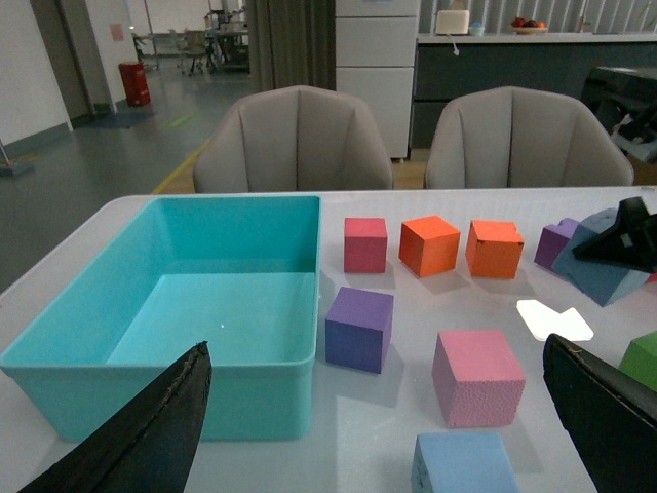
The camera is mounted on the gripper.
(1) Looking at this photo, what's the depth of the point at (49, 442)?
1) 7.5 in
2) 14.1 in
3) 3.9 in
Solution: 2
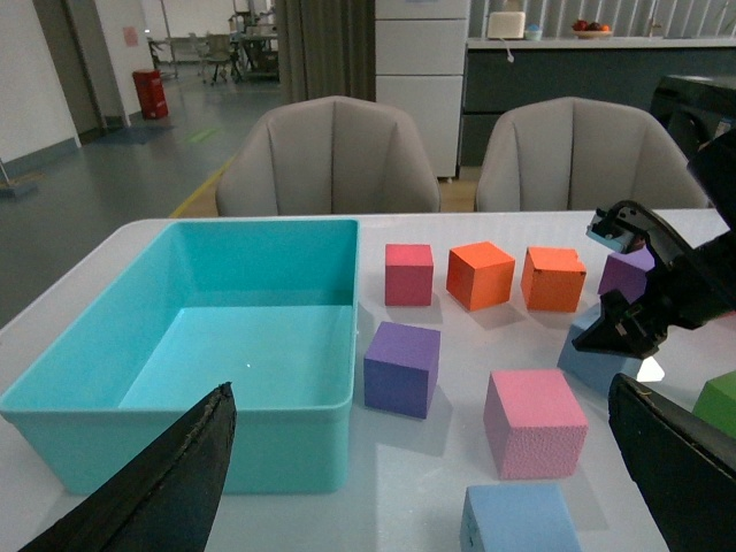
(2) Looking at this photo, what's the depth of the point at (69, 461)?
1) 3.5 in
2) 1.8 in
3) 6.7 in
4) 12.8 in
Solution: 4
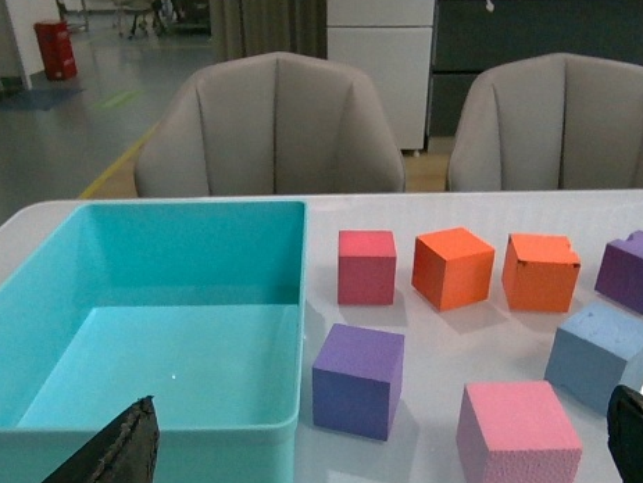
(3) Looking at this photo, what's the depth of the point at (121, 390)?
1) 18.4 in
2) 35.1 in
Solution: 1
